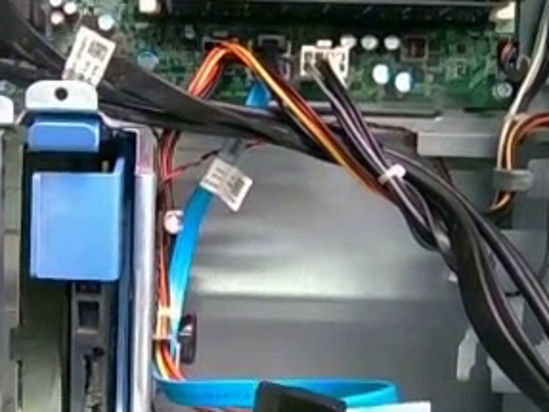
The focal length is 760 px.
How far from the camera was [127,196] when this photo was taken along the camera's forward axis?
0.623ft

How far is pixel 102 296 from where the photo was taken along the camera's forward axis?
185 mm

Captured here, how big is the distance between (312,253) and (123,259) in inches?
6.49

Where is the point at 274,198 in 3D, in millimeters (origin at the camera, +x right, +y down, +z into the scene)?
(-1, -3, 342)

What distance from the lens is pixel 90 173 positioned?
0.588 feet

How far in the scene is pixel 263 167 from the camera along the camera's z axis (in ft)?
1.117

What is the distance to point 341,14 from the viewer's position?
1.022 feet

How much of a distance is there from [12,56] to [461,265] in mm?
170

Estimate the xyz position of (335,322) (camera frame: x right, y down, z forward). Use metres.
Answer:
(0.026, 0.052, 0.347)

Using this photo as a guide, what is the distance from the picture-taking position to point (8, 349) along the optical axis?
0.183m

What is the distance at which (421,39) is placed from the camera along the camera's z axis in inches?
12.74

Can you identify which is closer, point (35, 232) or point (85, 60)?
point (35, 232)

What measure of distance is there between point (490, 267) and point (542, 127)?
0.089 m

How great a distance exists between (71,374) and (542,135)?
20.3 centimetres

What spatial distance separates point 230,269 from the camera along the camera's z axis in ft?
1.117

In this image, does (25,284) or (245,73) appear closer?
(25,284)

